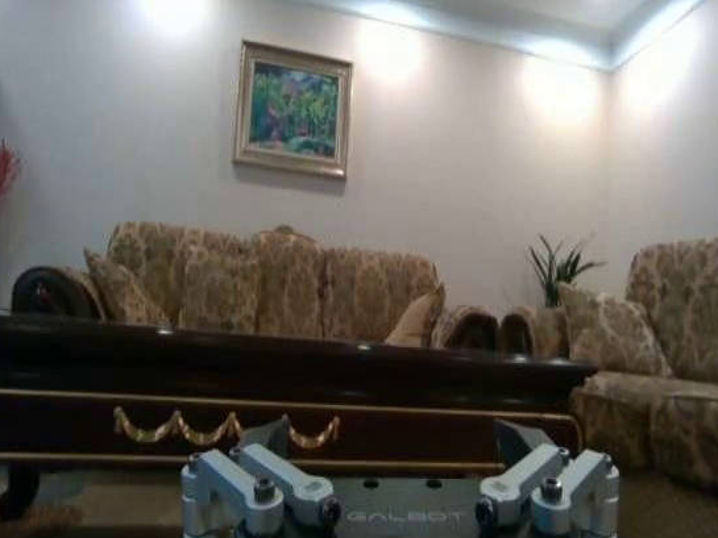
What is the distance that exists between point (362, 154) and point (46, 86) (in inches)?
81.48

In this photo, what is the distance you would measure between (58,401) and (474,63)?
127.51 inches

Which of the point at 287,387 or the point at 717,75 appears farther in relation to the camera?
the point at 717,75

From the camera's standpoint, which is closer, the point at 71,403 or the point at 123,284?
the point at 71,403

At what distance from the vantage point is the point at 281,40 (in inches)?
121.93

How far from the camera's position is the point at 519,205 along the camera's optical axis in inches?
130.58

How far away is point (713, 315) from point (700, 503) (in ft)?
2.815

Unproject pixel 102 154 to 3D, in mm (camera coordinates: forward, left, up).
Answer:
(2821, 1665, 557)

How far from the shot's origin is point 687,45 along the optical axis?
285.7 cm

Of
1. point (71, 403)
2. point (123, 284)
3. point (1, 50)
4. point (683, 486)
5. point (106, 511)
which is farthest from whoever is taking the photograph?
point (1, 50)

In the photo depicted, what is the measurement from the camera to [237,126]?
2.987m

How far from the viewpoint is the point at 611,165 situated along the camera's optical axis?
134.67 inches

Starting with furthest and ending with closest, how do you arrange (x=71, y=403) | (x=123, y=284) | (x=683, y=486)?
1. (x=123, y=284)
2. (x=683, y=486)
3. (x=71, y=403)

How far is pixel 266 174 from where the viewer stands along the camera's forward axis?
118.38 inches

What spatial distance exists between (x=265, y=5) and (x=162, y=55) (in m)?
0.752

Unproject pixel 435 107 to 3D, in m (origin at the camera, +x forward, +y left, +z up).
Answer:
(3.265, -0.586, 0.925)

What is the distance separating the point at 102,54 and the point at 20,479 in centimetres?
222.6

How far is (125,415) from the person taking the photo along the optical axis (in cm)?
86.8

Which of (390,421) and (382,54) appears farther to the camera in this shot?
(382,54)

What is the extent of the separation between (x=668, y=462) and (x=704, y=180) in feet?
6.909

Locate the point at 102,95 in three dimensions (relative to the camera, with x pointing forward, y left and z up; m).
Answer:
(2.852, 1.678, 0.852)

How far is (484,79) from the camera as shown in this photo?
335.2 cm

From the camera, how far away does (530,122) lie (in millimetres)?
3391
